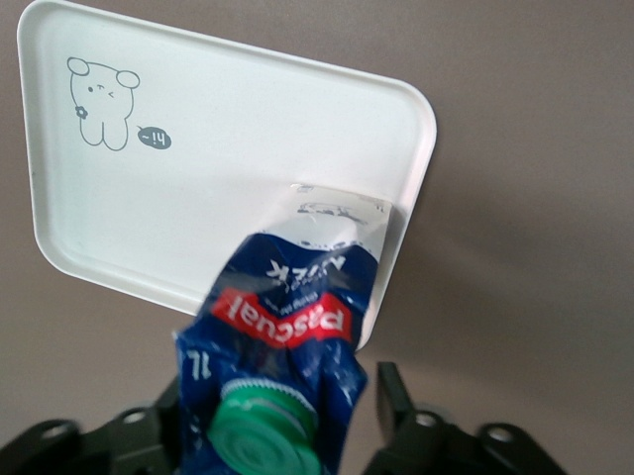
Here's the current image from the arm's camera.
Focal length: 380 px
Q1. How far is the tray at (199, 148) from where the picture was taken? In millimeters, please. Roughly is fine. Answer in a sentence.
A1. I'd estimate 290 millimeters.

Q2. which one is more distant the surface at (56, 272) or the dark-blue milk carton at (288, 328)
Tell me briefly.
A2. Probably the surface at (56, 272).

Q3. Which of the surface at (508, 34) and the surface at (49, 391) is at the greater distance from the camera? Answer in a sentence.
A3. The surface at (49, 391) sits farther back.

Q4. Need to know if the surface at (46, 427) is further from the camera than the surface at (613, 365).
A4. nope

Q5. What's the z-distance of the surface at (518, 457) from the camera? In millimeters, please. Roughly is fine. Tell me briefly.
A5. Depth: 94 millimeters.

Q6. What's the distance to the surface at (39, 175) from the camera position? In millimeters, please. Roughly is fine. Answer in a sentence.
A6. It's about 320 millimeters away.

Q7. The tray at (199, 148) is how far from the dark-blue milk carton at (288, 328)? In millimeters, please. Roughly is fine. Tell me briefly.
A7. 202 millimeters or so.

